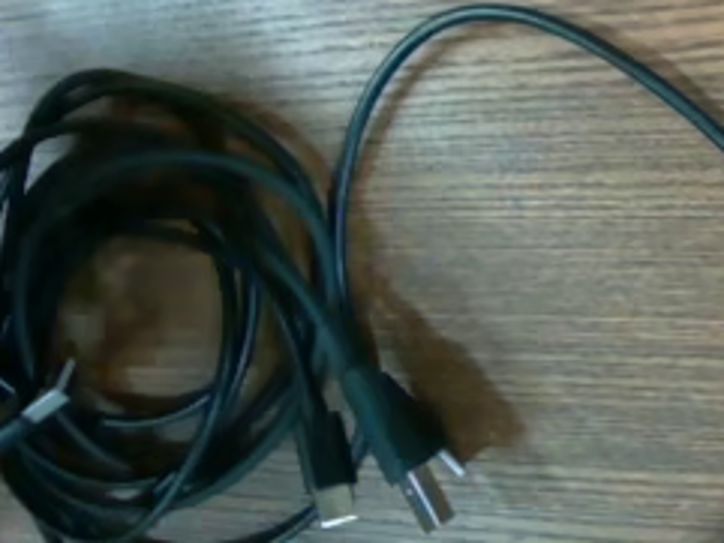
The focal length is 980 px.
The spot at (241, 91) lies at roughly 23.8 centimeters from the camera.
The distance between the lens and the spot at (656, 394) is 19.9 centimeters.
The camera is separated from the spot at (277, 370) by 23.8 centimeters.
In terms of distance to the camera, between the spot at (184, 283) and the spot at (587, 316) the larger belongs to the spot at (184, 283).
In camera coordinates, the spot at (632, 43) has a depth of 19.5 centimeters.
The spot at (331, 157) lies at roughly 22.9 centimeters from the camera.
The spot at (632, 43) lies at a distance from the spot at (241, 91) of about 9.4 centimeters.
